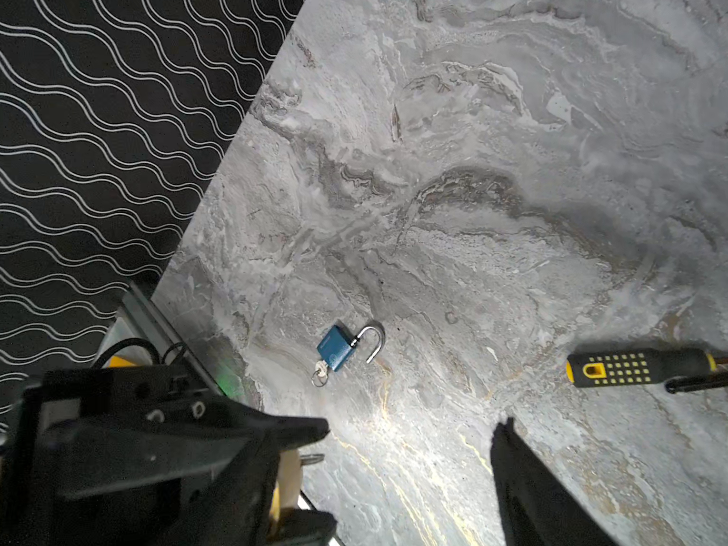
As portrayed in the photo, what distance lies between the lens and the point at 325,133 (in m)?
0.460

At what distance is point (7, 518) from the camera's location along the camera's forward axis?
11.2cm

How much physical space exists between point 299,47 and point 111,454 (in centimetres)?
57.9

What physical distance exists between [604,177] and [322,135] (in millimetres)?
352

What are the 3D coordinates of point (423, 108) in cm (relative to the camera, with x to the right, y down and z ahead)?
(7.5, -19.4, 39.1)

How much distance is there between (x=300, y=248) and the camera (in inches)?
17.47

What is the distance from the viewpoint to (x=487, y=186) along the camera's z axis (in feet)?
1.102

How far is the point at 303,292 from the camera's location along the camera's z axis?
0.428 metres

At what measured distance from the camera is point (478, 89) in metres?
0.361

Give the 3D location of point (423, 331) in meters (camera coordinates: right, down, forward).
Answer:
(0.064, 0.059, 0.342)

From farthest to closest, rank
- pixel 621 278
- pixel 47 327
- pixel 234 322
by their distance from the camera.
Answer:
pixel 47 327 → pixel 234 322 → pixel 621 278

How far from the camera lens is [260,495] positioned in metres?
0.086

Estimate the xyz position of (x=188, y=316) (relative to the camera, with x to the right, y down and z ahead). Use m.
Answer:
(-0.274, 0.064, 0.524)

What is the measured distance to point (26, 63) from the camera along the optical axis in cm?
40.3

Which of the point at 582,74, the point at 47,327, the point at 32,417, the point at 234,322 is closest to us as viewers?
the point at 32,417

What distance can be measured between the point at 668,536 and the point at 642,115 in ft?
1.069

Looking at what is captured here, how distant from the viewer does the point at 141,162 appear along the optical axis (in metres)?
0.535

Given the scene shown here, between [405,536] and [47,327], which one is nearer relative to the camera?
[405,536]

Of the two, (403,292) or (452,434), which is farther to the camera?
(403,292)

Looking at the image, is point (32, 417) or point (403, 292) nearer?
point (32, 417)

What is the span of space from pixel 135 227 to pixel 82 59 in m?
0.235

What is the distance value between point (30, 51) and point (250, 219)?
11.82 inches

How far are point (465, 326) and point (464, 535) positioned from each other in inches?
6.88
